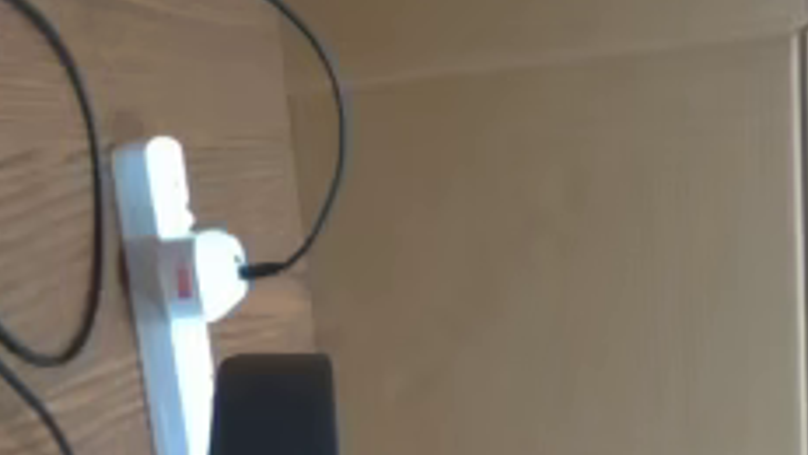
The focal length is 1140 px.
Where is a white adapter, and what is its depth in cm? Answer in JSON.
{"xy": [187, 260], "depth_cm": 64.2}
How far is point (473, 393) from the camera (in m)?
1.034
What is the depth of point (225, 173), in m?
0.846
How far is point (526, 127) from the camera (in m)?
0.977
